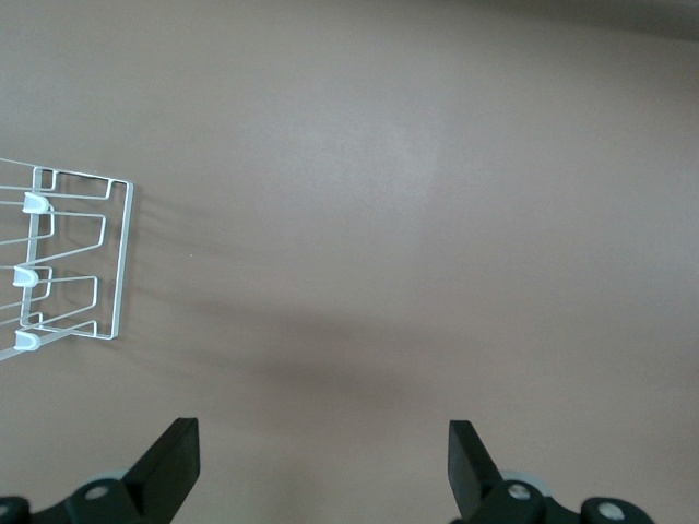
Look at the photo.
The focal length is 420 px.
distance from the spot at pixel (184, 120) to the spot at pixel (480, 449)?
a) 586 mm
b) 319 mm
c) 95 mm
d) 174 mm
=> a
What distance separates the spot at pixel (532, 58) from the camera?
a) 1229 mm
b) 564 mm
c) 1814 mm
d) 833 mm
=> b
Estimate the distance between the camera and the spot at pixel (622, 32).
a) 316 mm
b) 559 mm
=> b
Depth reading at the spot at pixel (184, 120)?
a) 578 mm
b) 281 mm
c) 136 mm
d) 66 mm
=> a
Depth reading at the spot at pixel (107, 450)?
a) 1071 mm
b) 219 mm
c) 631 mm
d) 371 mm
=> c
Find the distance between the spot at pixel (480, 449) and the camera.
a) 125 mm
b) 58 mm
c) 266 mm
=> a
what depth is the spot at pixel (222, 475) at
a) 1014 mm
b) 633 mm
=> b
